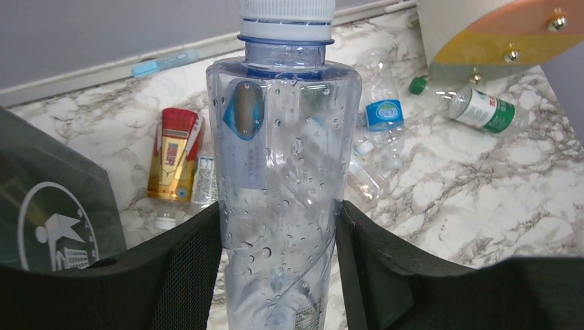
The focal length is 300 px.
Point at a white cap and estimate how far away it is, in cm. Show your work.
Pixel: (278, 20)
Edge pixels: (243, 20), (332, 20)
Size in pixels = 332 - 243 = 89 px
Real size ≈ 2.9 cm
Distance from the camera = focal length × real size / size in pixels = 300 × 2.9 / 89 = 9.8 cm
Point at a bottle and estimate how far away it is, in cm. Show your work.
Pixel: (475, 109)
Edge pixels: (462, 122), (475, 89)
Size in pixels = √((475 - 462)² + (122 - 89)²) = 35 px
Real size ≈ 6.2 cm
Distance from the camera = focal length × real size / size in pixels = 300 × 6.2 / 35 = 53.1 cm
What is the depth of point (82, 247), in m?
0.316
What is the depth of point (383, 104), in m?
0.516
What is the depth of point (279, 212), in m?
0.113
